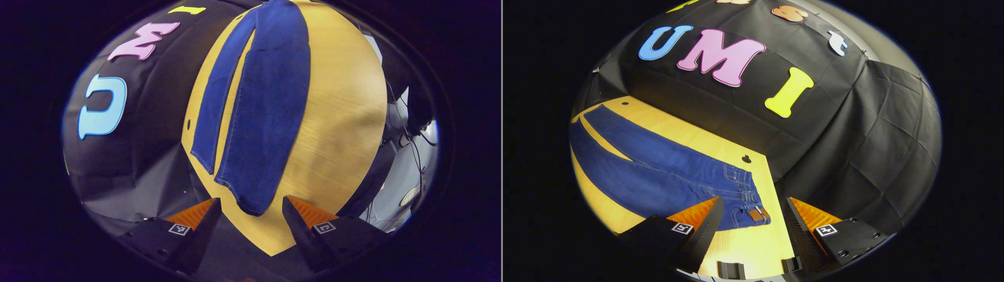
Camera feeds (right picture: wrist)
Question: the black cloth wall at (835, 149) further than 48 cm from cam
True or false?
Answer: true

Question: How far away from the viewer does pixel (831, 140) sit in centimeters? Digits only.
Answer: 70.4

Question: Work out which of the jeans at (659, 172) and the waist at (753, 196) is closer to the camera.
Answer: jeans

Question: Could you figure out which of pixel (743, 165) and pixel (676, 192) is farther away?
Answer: pixel (743, 165)

